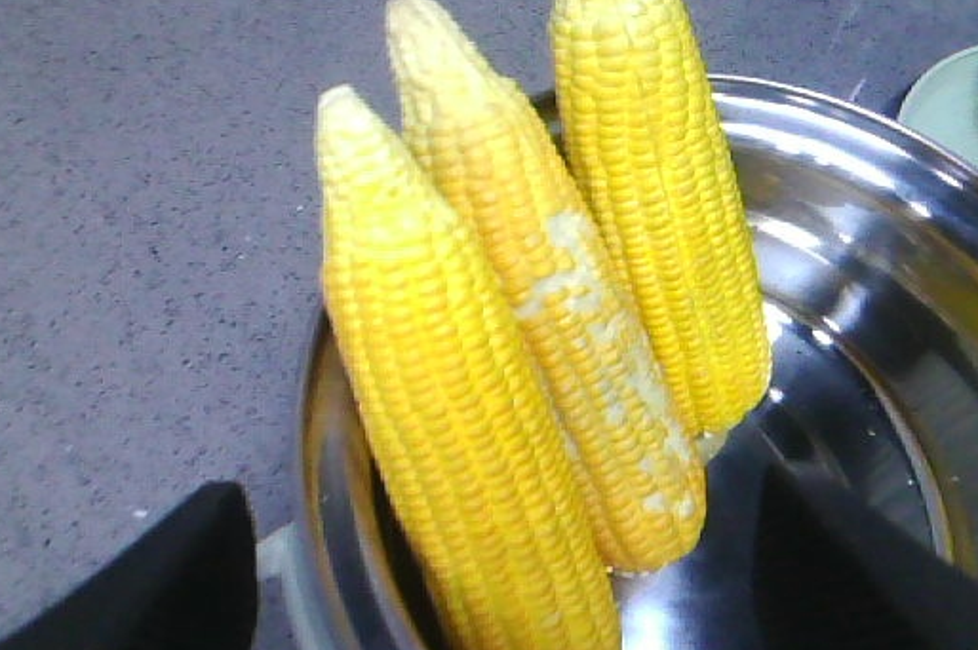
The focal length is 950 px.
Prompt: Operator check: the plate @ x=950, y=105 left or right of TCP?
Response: right

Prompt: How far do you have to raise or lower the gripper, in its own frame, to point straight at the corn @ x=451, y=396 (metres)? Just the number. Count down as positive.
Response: 0.033

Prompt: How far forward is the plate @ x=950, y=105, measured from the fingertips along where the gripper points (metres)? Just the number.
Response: 0.378

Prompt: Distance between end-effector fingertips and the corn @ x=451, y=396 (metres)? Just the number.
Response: 0.107

